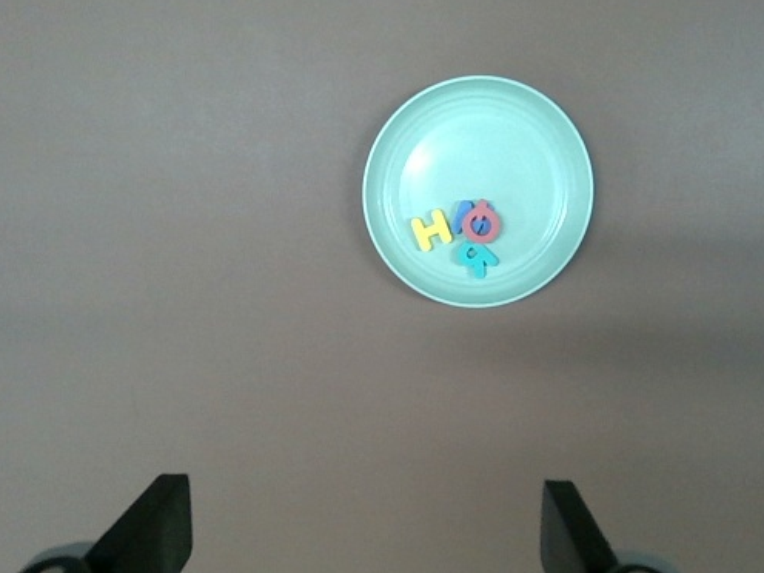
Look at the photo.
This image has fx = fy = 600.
Q1. How far away along the pointing direction is the mint green plate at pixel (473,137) from the gripper fingertips? Answer in a sentence.
A1. The mint green plate is 38.3 centimetres ahead.

Q2. On which side, left or right, of the fingers is the mint green plate? Answer in a sentence.
A2. That's right.

Q3. As the gripper's camera sees it, which way, up or down, to aim at the mint green plate? Tell me briefly.
A3. Should be up.

